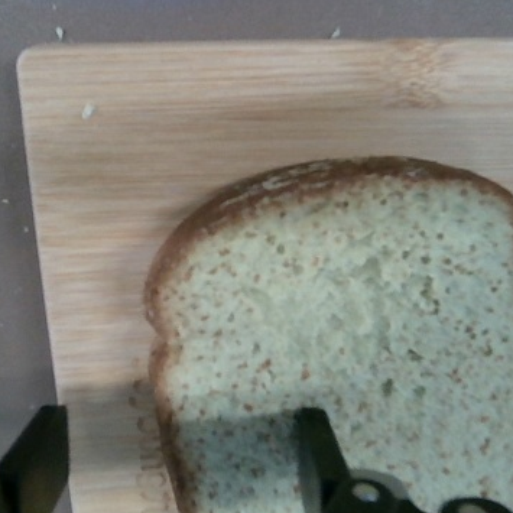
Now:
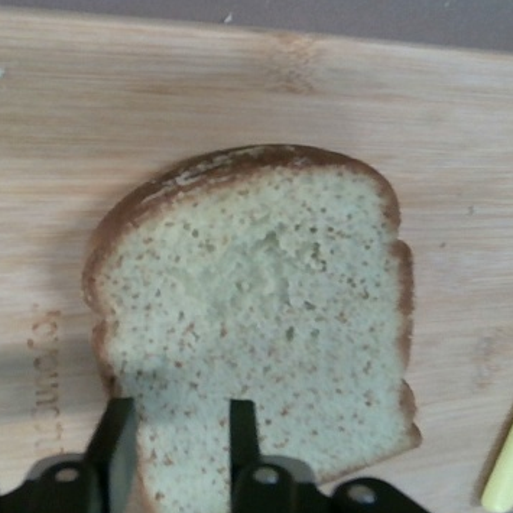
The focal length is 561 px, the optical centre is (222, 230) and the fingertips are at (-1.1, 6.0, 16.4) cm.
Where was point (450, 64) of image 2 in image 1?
out of view
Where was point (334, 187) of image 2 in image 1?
[456, 208]
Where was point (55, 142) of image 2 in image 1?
[151, 180]
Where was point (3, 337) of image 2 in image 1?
[104, 394]
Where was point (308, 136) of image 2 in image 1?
[438, 156]
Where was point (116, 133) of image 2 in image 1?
[215, 167]
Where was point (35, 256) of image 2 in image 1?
[134, 305]
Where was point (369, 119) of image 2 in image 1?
out of view
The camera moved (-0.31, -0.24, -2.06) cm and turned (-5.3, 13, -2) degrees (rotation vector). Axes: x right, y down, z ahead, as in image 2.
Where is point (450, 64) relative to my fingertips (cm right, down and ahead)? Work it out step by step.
In image 1: out of view, so can't triangulate
Depth ≈ 18.1 cm
Right of the camera = (x - centre x) × depth / focal length = (450 - 222) × 18.1 / 561 = 7.4 cm
Down from the camera = (y - centre y) × depth / focal length = (64 - 230) × 18.1 / 561 = -5.4 cm
Offset = (right, down, depth) - fingertips = (7.4, -5.4, 18.1) - (-1.1, 6.0, 16.4) = (8.5, -11.4, 1.7) cm
Between the fingers? no
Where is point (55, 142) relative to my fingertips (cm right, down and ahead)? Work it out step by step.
In image 1: (151, 180)
Lens distortion: small
Corrected for the turn = (151, 180) rotated by (5.3, -13, 2) degrees = (16, 117)
Disparity in x = 16 - 55 = -39 px
Pixels from centre = 16 - 222 = -206 px
Depth = (focal length × move right - pixels from centre × move ahead) / disparity = (561 × (-0.31) - (-206) × (-2.06)) / (-39) = (-173.91 - 424.36) / (-39) = -598.27 / (-39) = 15.3 cm
Right of the camera = (x - centre x) × depth / focal length = (55 - 222) × 15.3 / 561 = -4.6 cm
Down from the camera = (y - centre y) × depth / focal length = (142 - 230) × 15.3 / 561 = -2.4 cm
Offset = (right, down, depth) - fingertips = (-4.6, -2.4, 15.3) - (-1.1, 6.0, 16.4) = (-3.5, -8.4, -1.1) cm
Between the fingers? no
